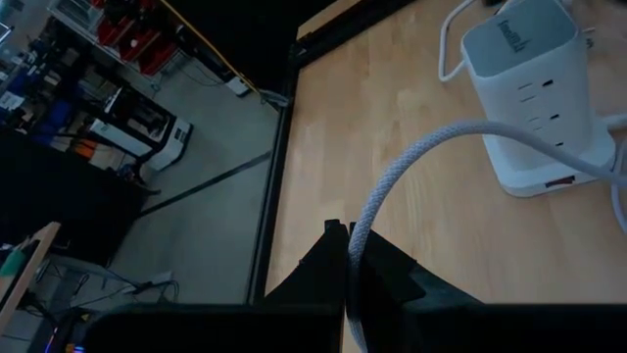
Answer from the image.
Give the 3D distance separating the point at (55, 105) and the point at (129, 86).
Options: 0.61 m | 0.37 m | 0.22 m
0.61 m

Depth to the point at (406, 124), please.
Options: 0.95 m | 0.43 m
0.43 m

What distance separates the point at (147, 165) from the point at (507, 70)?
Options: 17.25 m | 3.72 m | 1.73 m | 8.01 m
3.72 m

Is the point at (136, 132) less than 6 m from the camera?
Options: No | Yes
Yes

